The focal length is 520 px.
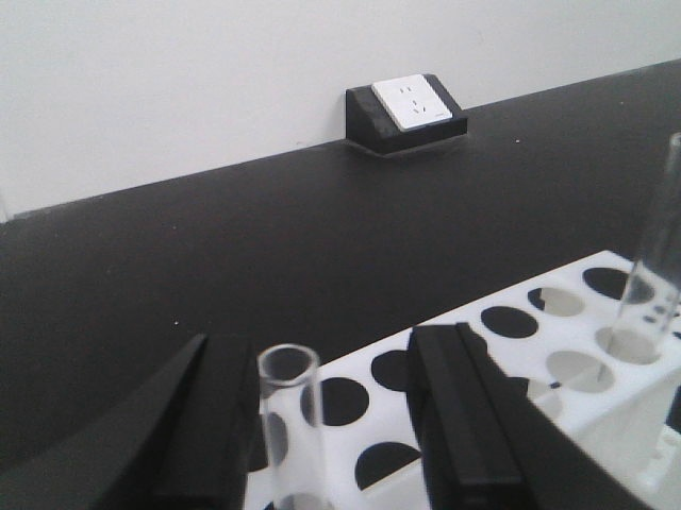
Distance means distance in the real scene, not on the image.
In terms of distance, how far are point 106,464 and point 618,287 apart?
0.807 feet

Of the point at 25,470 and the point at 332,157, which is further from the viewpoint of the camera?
the point at 332,157

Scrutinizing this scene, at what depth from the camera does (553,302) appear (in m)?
0.25

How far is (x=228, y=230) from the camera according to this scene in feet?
1.69

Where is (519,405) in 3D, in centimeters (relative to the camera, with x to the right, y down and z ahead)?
(3.1, 2.8, 8.6)

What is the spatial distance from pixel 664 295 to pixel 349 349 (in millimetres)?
205

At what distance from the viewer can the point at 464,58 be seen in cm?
79.8

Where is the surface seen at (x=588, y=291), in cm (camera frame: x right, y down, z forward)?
(11.9, 2.8, 24.2)

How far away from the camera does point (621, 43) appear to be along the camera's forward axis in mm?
980

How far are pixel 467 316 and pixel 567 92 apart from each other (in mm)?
804

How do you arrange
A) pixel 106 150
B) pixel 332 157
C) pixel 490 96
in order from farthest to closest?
pixel 490 96 > pixel 332 157 > pixel 106 150

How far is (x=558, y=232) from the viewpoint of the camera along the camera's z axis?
0.49 meters

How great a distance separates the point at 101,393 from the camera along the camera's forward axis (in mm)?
329

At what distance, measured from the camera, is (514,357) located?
205mm

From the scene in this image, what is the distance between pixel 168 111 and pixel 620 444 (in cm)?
53.7

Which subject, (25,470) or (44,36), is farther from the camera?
(44,36)

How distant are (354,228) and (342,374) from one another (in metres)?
0.31

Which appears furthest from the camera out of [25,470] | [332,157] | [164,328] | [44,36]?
[332,157]

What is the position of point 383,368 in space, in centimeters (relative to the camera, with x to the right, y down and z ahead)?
(2.2, 5.3, 20.4)

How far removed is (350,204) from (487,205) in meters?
0.14

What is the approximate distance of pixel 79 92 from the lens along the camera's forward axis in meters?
0.55

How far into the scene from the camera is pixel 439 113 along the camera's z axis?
70.8 cm

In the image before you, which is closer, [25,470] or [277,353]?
[25,470]
